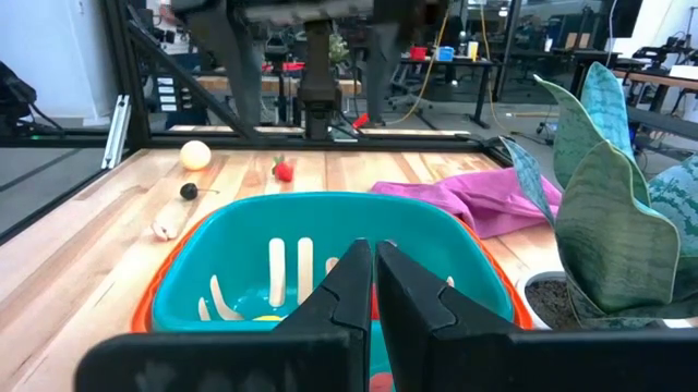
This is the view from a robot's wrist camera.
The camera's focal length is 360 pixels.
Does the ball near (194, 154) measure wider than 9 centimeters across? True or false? False
